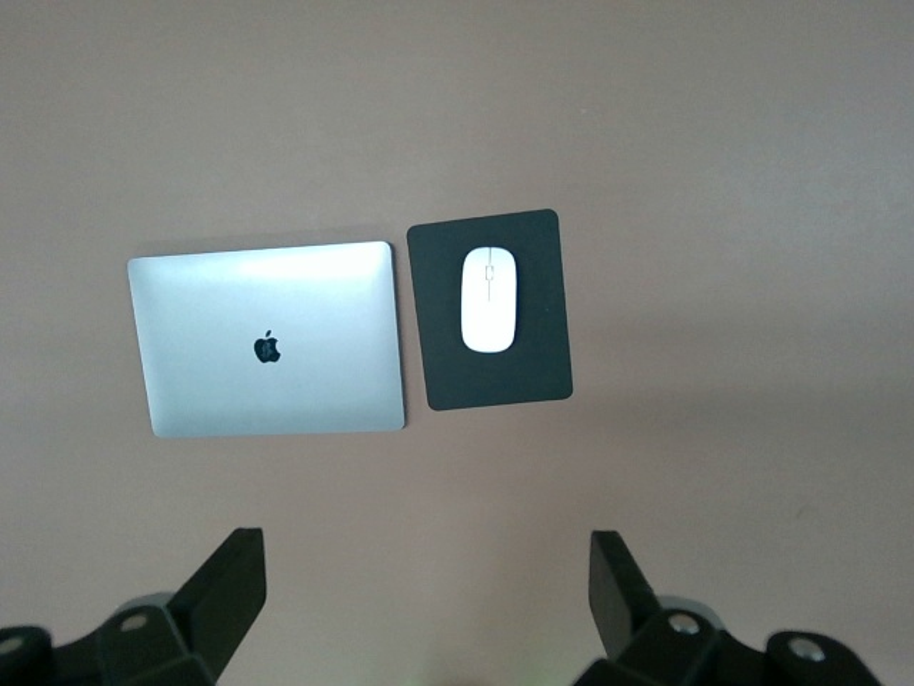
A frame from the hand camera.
(1) Please state where the silver laptop is relative to the camera as three numbers (x, y, z) in inches, using axes x right, y down, z forward.
Solution: (-8.8, -0.3, 24.6)
(2) quick one: x, y, z of the mouse from the camera in inches? axes x right, y down, z forward.
Solution: (1.2, -3.4, 23.0)
